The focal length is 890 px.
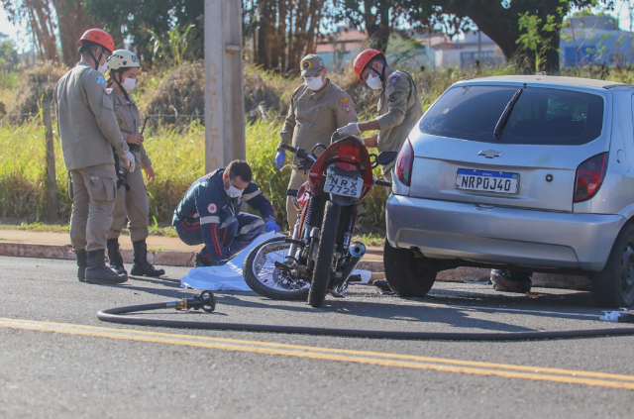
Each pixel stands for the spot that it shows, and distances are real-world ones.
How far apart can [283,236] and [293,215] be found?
2278 millimetres

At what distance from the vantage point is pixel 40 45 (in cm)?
2877

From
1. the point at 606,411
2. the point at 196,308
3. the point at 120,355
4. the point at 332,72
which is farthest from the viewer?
the point at 332,72

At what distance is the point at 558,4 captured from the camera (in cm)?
1945

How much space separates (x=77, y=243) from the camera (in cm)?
759

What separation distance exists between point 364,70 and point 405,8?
621 inches

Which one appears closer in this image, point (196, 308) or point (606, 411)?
point (606, 411)

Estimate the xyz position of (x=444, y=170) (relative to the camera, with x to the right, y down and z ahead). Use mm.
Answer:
(856, -260, 5980)

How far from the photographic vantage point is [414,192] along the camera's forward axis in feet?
20.0

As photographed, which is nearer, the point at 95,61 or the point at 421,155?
the point at 421,155

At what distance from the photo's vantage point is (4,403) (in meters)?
3.59

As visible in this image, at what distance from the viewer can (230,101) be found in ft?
33.8

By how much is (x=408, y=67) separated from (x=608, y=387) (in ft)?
47.8

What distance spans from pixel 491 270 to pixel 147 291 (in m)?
2.98

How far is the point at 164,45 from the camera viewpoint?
2156 centimetres

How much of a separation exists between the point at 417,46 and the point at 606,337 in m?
15.6

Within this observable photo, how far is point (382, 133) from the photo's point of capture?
27.7 ft

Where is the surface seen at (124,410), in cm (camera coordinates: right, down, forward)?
(-76, 79, 351)

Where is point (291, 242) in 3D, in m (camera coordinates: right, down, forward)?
(-0.17, 0.22, 6.09)

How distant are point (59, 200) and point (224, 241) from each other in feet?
19.2

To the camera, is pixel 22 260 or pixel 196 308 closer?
pixel 196 308

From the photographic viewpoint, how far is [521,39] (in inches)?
654

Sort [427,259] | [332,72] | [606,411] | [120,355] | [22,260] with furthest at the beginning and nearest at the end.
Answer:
[332,72]
[22,260]
[427,259]
[120,355]
[606,411]
